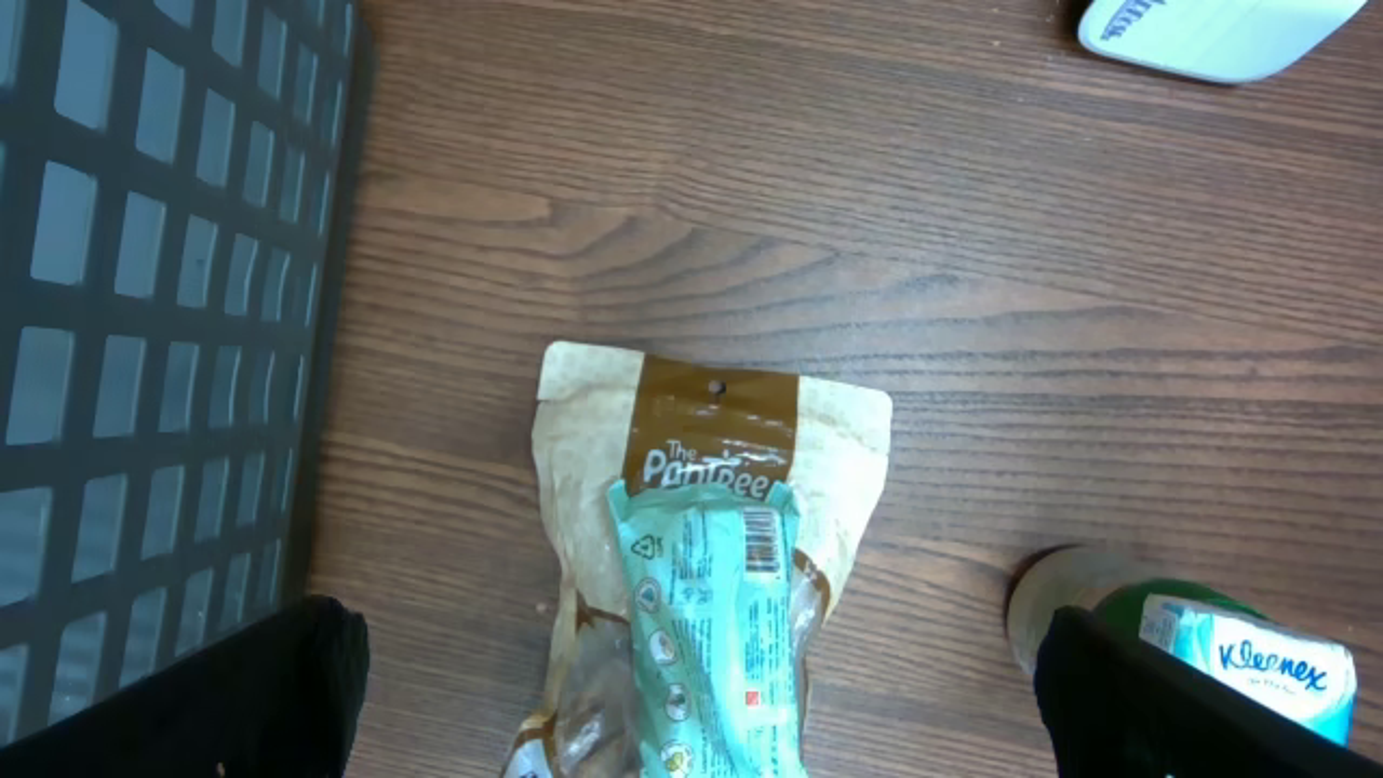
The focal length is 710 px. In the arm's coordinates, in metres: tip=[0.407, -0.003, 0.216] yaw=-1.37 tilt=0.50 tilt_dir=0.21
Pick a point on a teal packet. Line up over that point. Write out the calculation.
Teal packet: at (703, 616)
Spot straight below the gripper: (694, 495)
Gap right in the picture ≈ 0.003 m
Gap up in the picture ≈ -0.045 m
Picture right, in the arm's axes = (cos(yaw), sin(yaw)) = (cos(-1.37), sin(-1.37)) = (0.199, -0.980)
Picture up, in the arm's axes = (-sin(yaw), cos(yaw)) = (0.980, 0.199)
Move = gap right × picture right + gap up × picture up = 0.003 × (0.199, -0.980) + (-0.045) × (0.980, 0.199) = (-0.044, -0.012) m
Target = tip + move = (0.407, -0.003) + (-0.044, -0.012) = (0.363, -0.015) m
Distance to move = √((-0.044)² + (-0.012)²) = 0.046 m
Lined up already (within 0.02 m)? 0.046 ≥ 0.02, so no
